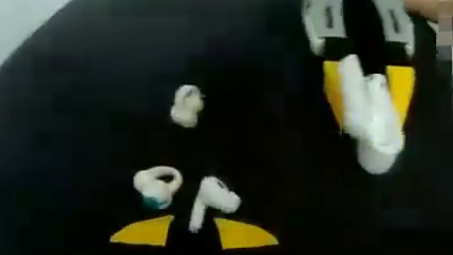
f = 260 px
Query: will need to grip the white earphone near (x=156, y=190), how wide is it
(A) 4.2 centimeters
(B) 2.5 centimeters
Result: B
